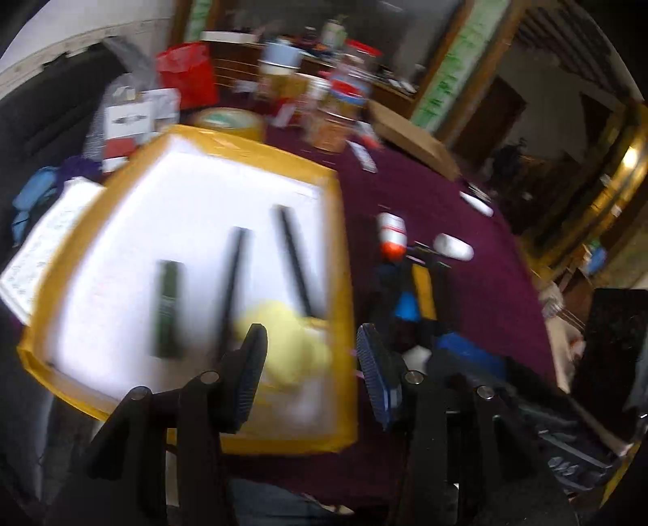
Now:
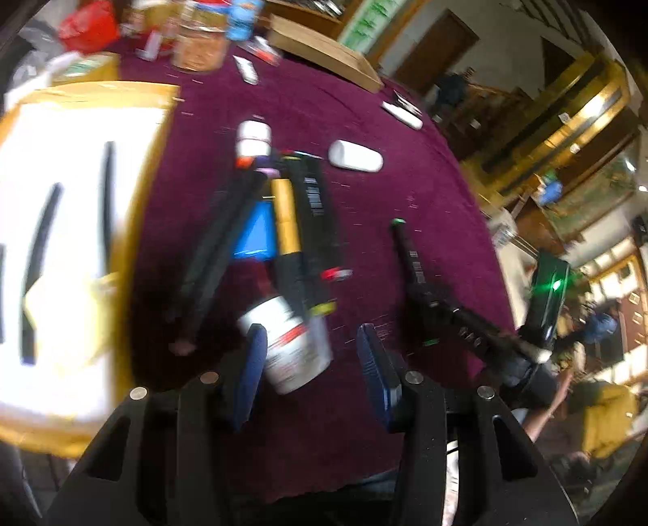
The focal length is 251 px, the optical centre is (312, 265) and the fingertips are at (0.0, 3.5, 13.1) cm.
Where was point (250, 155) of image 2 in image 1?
[395, 243]
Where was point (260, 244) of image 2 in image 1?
[411, 311]
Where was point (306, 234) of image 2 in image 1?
[439, 308]
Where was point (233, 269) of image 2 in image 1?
[391, 326]
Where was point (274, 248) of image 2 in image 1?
[419, 315]
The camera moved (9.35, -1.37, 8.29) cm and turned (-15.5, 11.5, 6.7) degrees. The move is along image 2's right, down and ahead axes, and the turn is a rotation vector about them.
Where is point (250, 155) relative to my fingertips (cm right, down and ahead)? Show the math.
Same point in image 1: (395, 243)
Lens distortion: too large to triangulate
Estimated depth ≈ 21.6 cm
Right of the camera ≈ -5.9 cm
Down from the camera ≈ -10.4 cm
Offset = (right, down, depth) - fingertips = (-5.9, -10.4, 21.6) - (0.0, 3.5, 13.1) = (-5.9, -13.9, 8.5) cm
Between the fingers? no
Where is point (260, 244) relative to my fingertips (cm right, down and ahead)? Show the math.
Same point in image 1: (411, 311)
Lens distortion: too large to triangulate
Estimated depth ≈ 18.2 cm
Right of the camera = (x - centre x) · depth / focal length = (260 - 312) · 18.2 / 251 = -3.8 cm
Down from the camera = (y - centre y) · depth / focal length = (244 - 265) · 18.2 / 251 = -1.5 cm
Offset = (right, down, depth) - fingertips = (-3.8, -1.5, 18.2) - (0.0, 3.5, 13.1) = (-3.8, -5.0, 5.1) cm
Between the fingers? no
